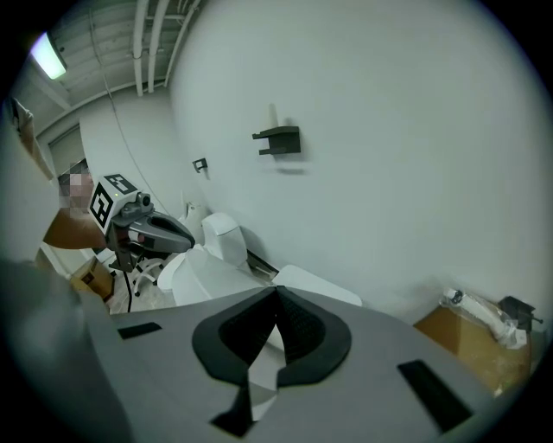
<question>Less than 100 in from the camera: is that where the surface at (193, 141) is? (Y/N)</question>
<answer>Y.</answer>
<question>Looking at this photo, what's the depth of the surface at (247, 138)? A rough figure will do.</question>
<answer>I'd estimate 24 in.</answer>
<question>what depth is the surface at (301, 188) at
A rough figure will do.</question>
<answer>21 in or so.</answer>
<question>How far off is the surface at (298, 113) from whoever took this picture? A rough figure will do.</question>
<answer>Approximately 15 in.</answer>
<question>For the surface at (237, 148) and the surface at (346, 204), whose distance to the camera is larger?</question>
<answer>The surface at (237, 148), by depth.</answer>
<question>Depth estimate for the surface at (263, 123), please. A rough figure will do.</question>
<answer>It's 20 in away.</answer>
